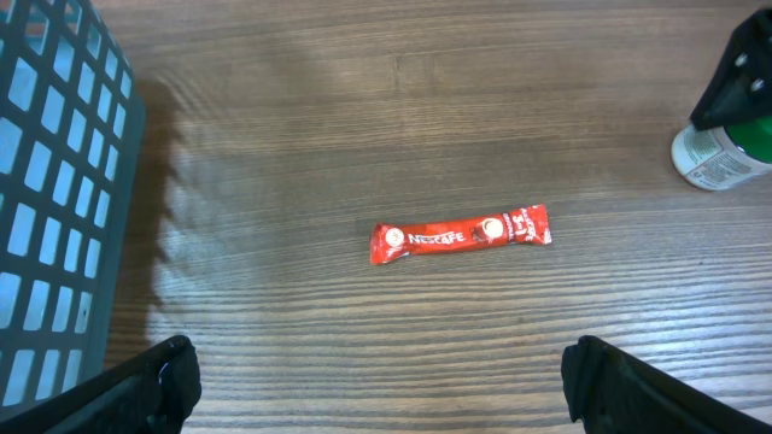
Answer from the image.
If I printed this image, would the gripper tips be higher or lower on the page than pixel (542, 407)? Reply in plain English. The gripper tips are higher in the image.
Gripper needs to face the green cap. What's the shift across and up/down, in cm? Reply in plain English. 27.5 cm to the right and 0.0 cm up in the gripper's frame.
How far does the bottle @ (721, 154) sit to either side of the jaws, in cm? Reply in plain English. It's 27.5 cm to the right.
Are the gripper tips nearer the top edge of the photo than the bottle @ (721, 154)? No.
